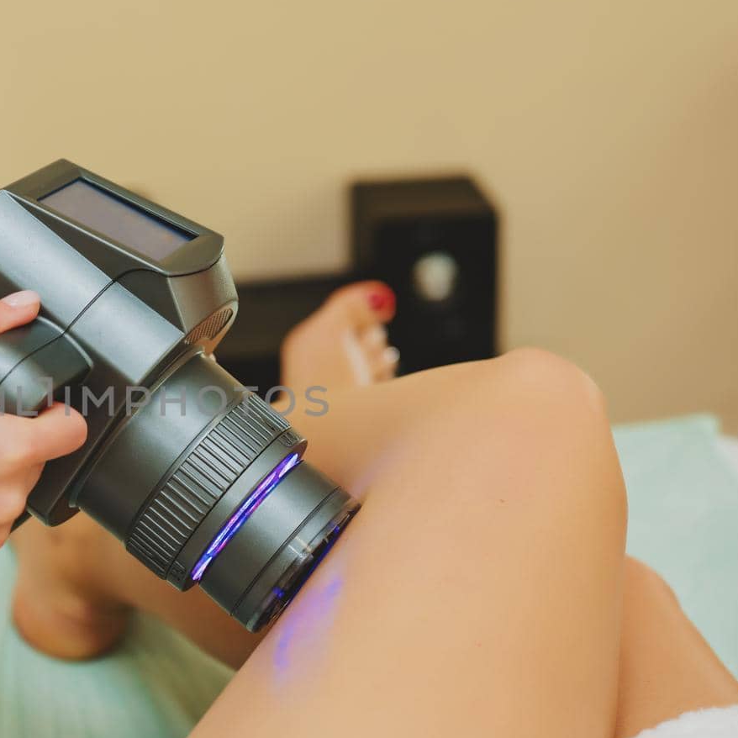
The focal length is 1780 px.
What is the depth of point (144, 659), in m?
1.142
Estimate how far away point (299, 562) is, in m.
0.827
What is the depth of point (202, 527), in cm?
81.6
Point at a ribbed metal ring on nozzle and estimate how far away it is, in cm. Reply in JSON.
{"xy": [203, 480], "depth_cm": 81.2}
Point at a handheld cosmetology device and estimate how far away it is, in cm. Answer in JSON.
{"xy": [104, 361], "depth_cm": 80.8}
